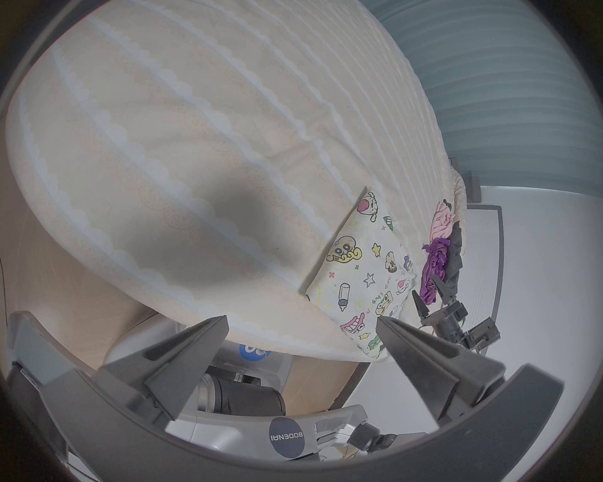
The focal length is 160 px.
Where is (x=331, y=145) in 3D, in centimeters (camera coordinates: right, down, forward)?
(4.5, -13.9, 21.3)

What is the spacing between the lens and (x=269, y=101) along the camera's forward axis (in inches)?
6.07

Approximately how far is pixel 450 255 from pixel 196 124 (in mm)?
839

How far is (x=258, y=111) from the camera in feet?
0.49

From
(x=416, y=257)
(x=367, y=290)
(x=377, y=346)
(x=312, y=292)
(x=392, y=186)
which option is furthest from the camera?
(x=416, y=257)

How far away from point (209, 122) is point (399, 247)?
33.2 centimetres

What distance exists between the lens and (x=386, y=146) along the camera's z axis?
0.31 metres

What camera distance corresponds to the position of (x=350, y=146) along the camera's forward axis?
0.24m

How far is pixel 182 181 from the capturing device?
11.9cm

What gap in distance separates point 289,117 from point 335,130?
0.08 meters

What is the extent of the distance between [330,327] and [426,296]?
21.35 inches

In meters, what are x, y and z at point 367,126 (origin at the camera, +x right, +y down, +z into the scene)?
(0.129, -0.222, 0.263)

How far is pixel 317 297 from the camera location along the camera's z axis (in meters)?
0.18

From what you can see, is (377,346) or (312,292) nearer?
(312,292)

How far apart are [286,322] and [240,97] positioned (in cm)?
27.4

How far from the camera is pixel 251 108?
14.4 cm

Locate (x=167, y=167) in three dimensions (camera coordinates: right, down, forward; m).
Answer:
(-0.116, -0.064, 0.109)

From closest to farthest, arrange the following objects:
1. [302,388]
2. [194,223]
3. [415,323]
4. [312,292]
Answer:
[194,223], [312,292], [415,323], [302,388]

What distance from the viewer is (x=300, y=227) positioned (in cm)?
19.5

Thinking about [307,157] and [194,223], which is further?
[307,157]

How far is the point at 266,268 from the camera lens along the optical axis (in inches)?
6.82

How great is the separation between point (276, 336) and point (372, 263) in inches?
6.56

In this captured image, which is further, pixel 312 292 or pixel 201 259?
pixel 312 292
